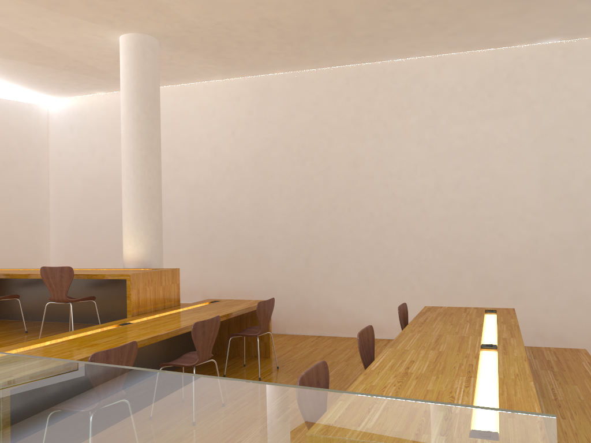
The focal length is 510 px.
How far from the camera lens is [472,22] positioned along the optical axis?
17.1 ft

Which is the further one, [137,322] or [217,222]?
[217,222]

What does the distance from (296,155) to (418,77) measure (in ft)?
5.85

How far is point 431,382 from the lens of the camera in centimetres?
229

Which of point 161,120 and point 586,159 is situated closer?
point 586,159

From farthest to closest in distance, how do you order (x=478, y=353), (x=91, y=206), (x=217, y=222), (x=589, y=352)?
(x=91, y=206) → (x=217, y=222) → (x=589, y=352) → (x=478, y=353)

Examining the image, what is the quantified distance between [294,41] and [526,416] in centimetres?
513

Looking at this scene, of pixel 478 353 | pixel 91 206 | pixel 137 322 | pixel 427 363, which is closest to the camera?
pixel 427 363

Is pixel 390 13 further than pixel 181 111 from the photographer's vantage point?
No

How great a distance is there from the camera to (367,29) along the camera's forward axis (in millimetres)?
5431

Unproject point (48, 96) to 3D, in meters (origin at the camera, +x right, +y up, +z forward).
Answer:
(-3.90, 1.98, 8.09)

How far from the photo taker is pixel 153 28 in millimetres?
5487

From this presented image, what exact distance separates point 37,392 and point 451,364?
195 centimetres

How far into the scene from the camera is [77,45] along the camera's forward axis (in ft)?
19.6

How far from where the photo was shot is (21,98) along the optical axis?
798 centimetres

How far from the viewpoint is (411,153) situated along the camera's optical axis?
618 centimetres

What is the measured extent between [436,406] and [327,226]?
5068 millimetres

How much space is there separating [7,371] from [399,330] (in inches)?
184

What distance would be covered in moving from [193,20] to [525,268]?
4483 mm

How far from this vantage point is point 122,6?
197 inches

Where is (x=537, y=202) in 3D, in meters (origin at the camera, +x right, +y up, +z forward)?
(2.68, 0.21, 5.67)

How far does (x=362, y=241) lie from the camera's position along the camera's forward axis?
6379mm

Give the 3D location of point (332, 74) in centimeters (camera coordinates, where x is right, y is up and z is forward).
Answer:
(48, 188, 656)
